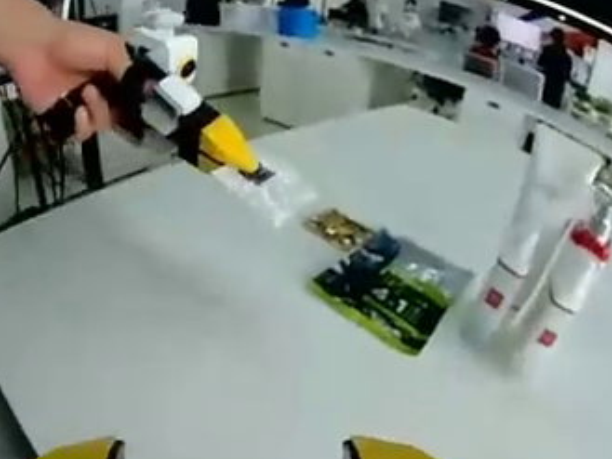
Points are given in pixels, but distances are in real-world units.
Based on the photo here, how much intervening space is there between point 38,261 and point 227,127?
23.0 cm

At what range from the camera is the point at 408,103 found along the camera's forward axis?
11.519 ft

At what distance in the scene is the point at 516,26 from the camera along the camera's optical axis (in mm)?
3795

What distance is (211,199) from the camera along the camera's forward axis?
0.459m

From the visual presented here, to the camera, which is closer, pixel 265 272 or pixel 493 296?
pixel 493 296

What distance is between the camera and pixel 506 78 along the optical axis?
2.980 m

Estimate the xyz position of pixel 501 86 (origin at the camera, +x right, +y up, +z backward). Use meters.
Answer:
(1.684, 1.220, -2.882)

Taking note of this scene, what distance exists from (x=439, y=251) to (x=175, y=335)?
307 mm

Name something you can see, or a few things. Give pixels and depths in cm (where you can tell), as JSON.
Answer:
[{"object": "flat green packet", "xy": [389, 294], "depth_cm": 35.4}, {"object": "clear sachet", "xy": [278, 192]}, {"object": "white table", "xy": [194, 391], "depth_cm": 23.9}]

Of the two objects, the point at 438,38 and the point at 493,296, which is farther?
the point at 438,38

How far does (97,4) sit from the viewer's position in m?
3.715

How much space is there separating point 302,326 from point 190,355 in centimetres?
9.3

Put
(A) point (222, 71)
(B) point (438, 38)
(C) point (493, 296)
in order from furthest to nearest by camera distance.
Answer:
(B) point (438, 38), (A) point (222, 71), (C) point (493, 296)

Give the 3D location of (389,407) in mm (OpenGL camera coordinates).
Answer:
(63, -123, -254)

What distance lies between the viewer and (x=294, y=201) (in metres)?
0.296

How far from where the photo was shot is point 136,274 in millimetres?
327

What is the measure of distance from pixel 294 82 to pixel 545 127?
9.375ft

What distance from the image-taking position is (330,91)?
9.118 feet
